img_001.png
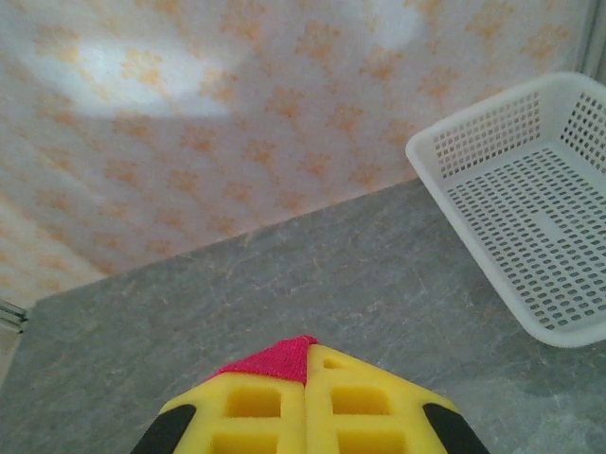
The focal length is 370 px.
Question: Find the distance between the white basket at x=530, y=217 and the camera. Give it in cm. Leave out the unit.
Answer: 52.3

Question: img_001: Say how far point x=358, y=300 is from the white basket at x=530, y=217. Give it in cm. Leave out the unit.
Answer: 27.3

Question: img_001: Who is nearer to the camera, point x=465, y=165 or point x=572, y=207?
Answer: point x=572, y=207

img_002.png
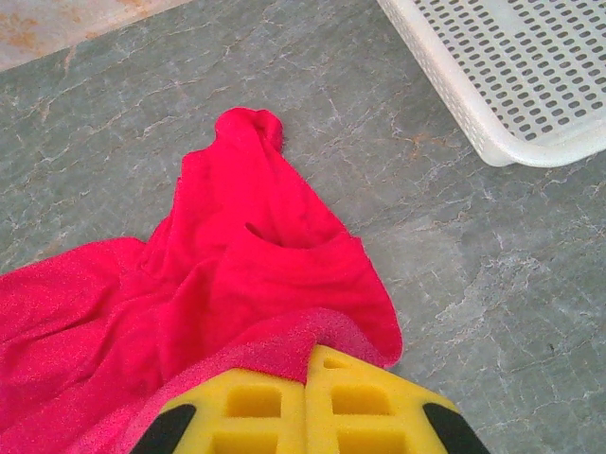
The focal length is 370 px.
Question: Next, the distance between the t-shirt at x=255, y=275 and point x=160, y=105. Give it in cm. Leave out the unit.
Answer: 23.0

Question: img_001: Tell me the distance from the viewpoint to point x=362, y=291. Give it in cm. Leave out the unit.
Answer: 56.0

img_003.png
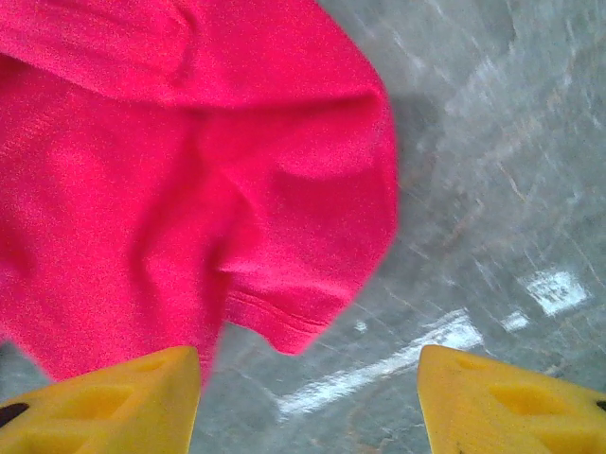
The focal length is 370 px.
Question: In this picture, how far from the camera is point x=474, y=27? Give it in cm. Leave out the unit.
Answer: 11.9

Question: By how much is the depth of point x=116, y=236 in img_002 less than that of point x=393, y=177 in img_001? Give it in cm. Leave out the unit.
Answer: 28.0

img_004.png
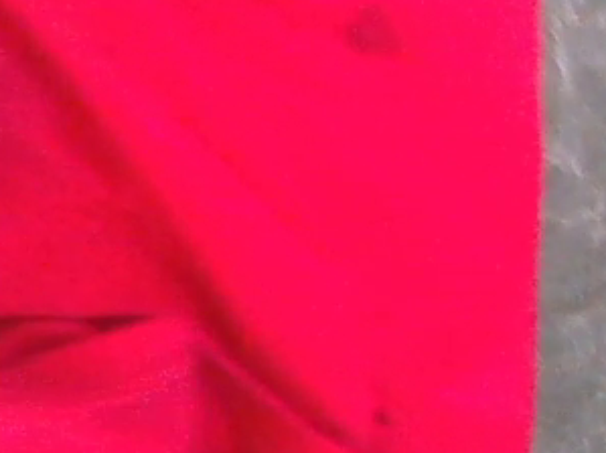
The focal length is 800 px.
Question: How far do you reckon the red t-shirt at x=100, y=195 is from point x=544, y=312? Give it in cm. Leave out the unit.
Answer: 14.4

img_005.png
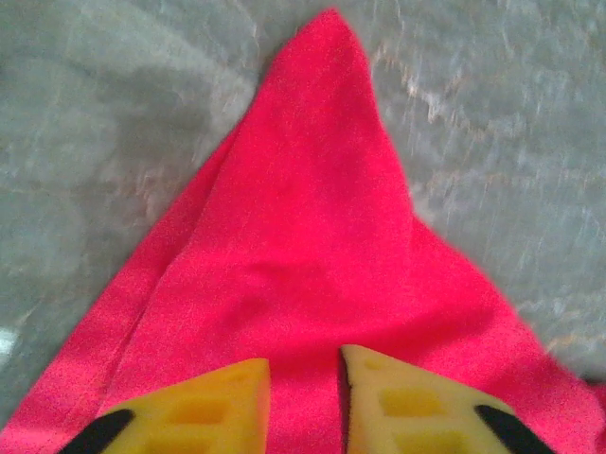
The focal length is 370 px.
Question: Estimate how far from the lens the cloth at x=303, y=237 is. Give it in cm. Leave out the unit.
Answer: 13.9

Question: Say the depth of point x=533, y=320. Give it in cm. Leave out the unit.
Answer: 20.2

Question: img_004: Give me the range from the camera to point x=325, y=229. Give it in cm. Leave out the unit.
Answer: 21.9

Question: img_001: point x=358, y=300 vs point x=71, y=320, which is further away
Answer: point x=71, y=320

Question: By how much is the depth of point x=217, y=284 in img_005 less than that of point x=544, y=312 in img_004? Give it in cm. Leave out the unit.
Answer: 12.4

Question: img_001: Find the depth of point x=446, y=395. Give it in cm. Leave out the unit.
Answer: 44.1

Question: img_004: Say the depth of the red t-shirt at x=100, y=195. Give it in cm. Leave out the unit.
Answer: 20.1

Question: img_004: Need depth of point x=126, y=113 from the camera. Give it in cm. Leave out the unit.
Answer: 19.8

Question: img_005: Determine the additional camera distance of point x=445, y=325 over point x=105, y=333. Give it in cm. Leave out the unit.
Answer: 4.7

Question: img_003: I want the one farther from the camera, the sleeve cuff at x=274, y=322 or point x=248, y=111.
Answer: sleeve cuff at x=274, y=322

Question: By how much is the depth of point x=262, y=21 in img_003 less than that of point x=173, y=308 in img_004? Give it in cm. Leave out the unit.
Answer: 8.0

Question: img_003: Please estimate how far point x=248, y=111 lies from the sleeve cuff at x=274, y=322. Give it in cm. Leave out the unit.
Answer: 8.3

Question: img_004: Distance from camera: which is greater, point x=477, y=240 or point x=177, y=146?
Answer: point x=477, y=240

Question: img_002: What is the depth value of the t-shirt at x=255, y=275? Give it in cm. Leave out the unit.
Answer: 31.2

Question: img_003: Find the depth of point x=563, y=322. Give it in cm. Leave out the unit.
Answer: 13.4

